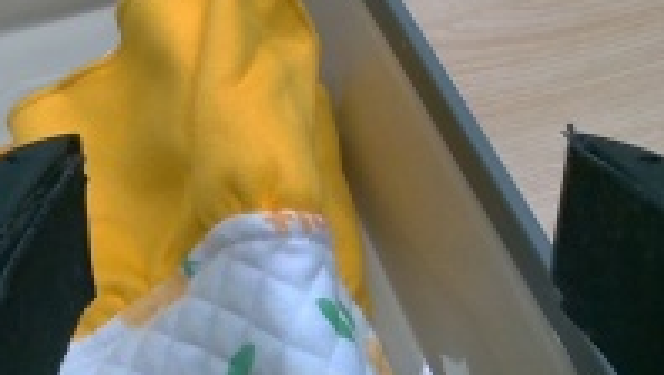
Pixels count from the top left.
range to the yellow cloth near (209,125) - 0.17 m
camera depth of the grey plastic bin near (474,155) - 0.19 m
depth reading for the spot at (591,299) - 0.10 m
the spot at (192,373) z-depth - 0.18 m
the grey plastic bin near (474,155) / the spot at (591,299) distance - 0.09 m
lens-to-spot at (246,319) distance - 0.17 m
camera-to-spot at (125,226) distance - 0.20 m
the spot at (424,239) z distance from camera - 0.22 m
